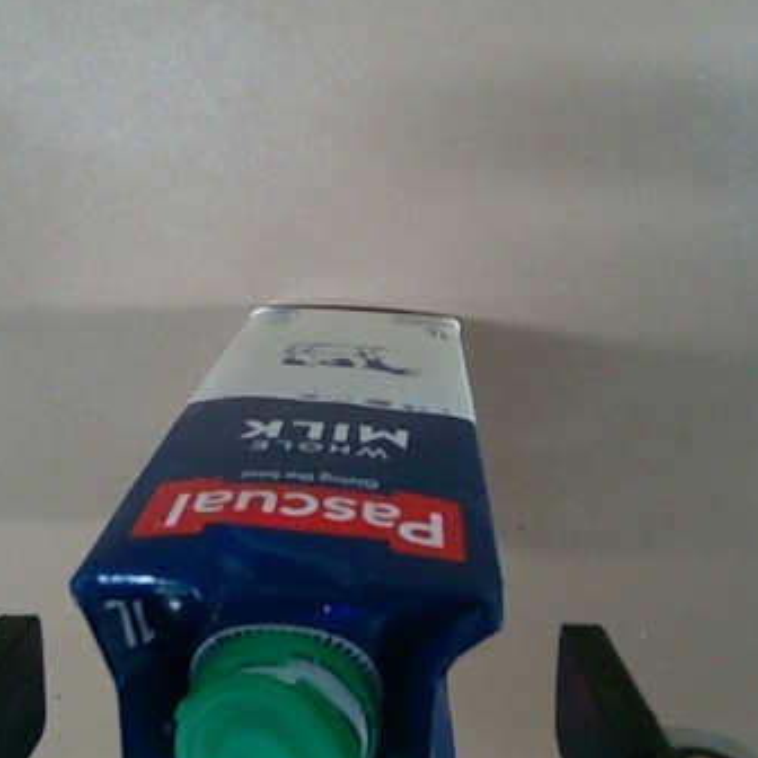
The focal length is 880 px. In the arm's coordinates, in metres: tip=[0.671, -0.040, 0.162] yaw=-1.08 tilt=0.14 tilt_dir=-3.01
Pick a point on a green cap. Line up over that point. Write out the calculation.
Green cap: at (276, 736)
Spot straight below the gripper: (301, 671)
Offset right in the picture ≈ 0.002 m
Offset up in the picture ≈ 0.016 m (as if seen from straight overhead; perspective puts the point's pixel below the landing spot)
Picture right, in the arm's axes = (cos(yaw), sin(yaw)) = (cos(-1.08), sin(-1.08)) = (0.471, -0.882)
Picture up, in the arm's axes = (-sin(yaw), cos(yaw)) = (0.882, 0.471)
Move = offset right × picture right + offset up × picture up = 0.002 × (0.471, -0.882) + 0.016 × (0.882, 0.471) = (0.015, 0.006) m
Target = tip + move = (0.671, -0.040) + (0.015, 0.006) = (0.686, -0.034) m
Distance to move = √(0.015² + 0.006²) = 0.016 m
Already lined up (within 0.02 m)? 0.016 < 0.02, so yes
